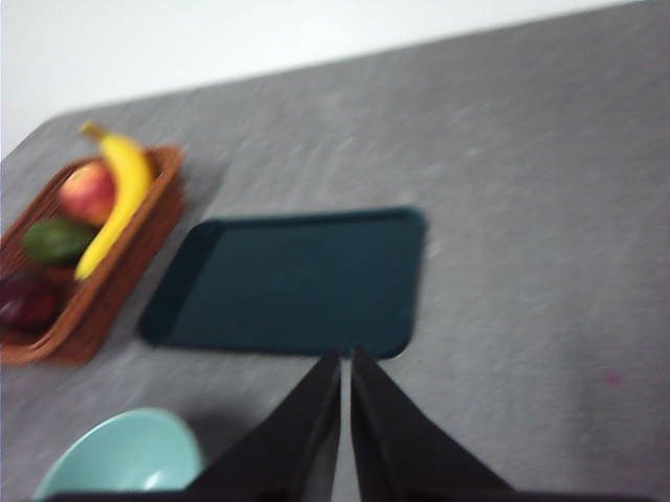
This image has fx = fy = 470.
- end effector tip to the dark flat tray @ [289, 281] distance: 320 mm
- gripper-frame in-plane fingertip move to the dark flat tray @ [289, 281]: left by 50 mm, down by 115 mm
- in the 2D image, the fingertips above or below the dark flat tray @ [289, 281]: below
